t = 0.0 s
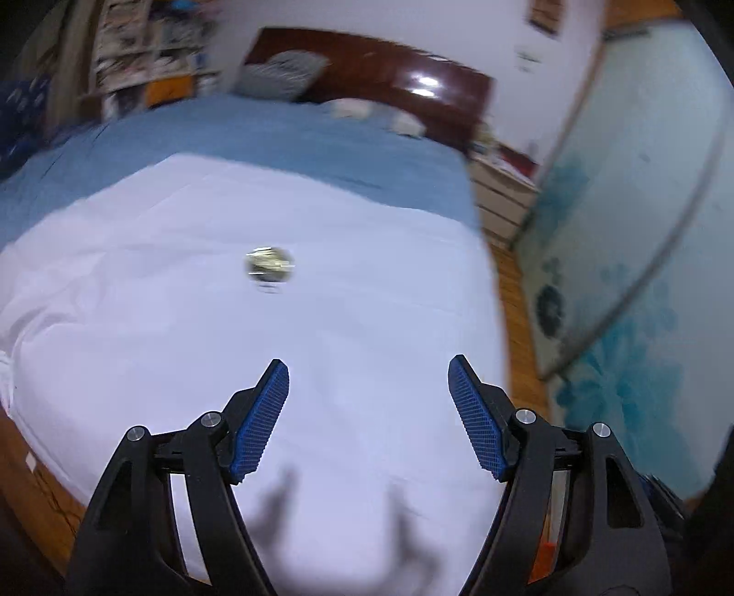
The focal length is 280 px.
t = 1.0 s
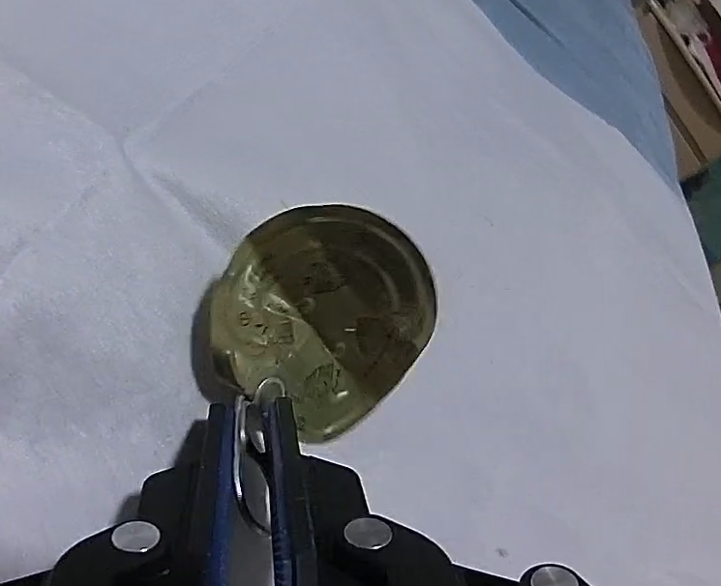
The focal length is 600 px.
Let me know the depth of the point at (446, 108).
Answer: 26 centimeters
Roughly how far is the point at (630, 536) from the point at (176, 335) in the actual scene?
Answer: 19 centimeters
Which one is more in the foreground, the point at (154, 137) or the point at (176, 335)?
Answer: the point at (176, 335)
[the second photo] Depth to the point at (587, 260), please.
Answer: 28 centimeters
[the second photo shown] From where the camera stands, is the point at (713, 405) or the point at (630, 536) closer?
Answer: the point at (630, 536)
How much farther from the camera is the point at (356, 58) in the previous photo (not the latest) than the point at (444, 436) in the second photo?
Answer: 137 centimeters
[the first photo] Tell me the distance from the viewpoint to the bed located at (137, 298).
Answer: 26 centimeters
